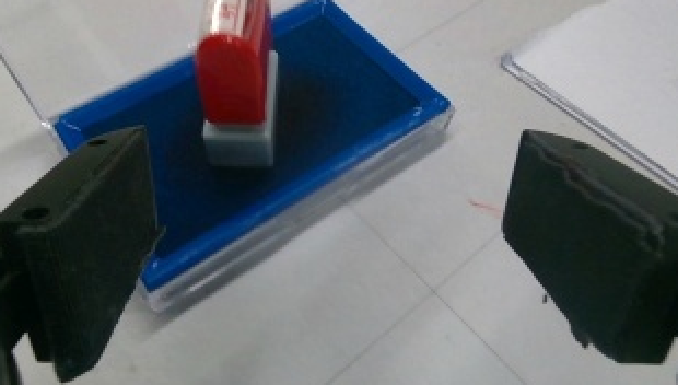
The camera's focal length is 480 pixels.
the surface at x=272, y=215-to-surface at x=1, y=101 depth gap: 1.3 inches
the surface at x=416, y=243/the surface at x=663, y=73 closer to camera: The surface at x=416, y=243
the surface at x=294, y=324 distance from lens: 6.2 inches
